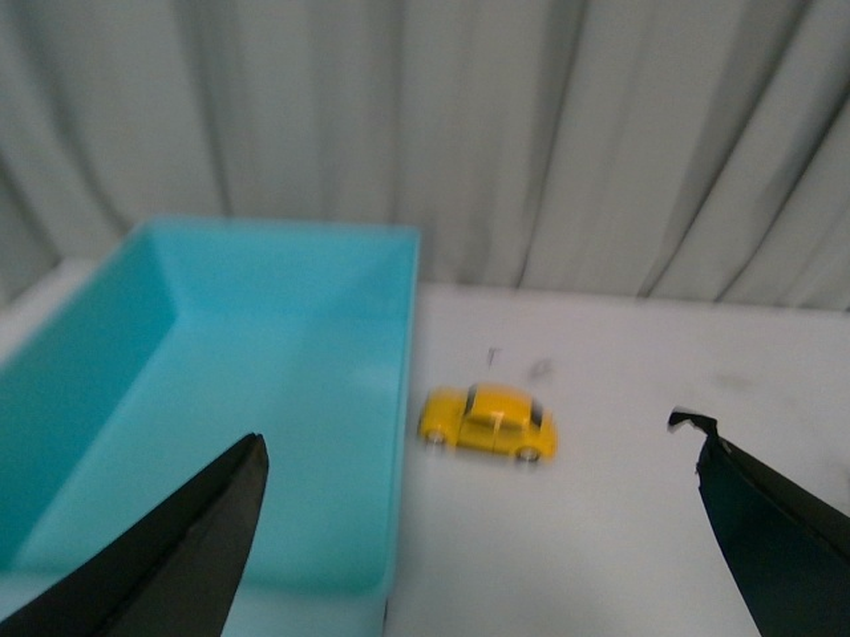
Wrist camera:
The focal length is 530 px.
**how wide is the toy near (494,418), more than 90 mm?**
No

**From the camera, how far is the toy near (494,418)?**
About 0.383 m from the camera.

